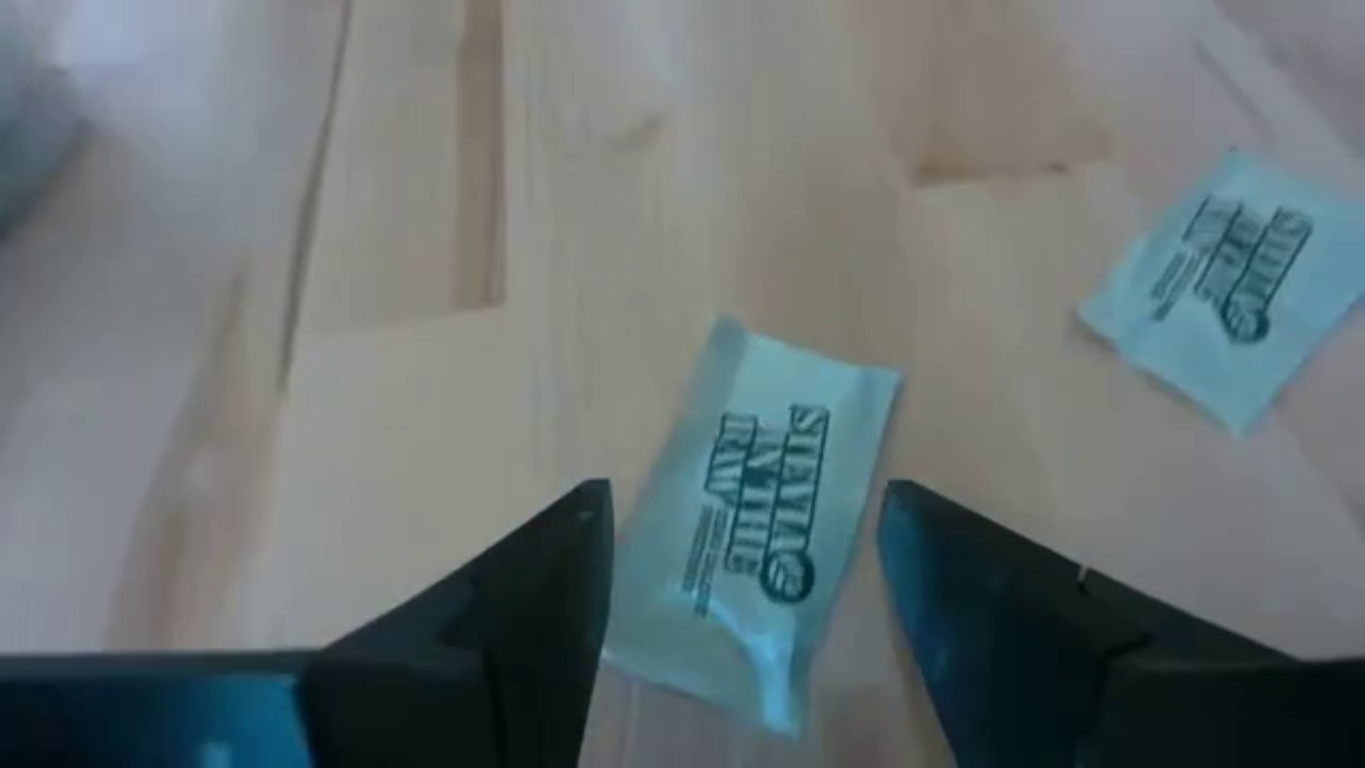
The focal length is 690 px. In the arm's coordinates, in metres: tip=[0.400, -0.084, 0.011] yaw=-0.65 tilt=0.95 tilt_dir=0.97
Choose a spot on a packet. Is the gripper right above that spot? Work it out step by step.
Packet: pixel (741, 525)
Where the gripper would land: (752, 512)
Offset right in the image ≈ -0.002 m
Offset up in the image ≈ -0.002 m
Image right, in the arm's axes = (cos(yaw), sin(yaw)) = (cos(-0.65), sin(-0.65)) = (0.796, -0.605)
Image up, in the arm's axes = (-sin(yaw), cos(yaw)) = (0.605, 0.796)
Move = offset right · image right + offset up · image up = -0.002 · (0.796, -0.605) + (-0.002) · (0.605, 0.796) = (-0.003, 0.000) m
Goal = tip + move = (0.400, -0.084) + (-0.003, 0.000) = (0.397, -0.084) m
Length of the move = √((-0.003)² + 0.000²) = 0.003 m
Lined up (within 0.02 m)? 0.003 < 0.02, so yes
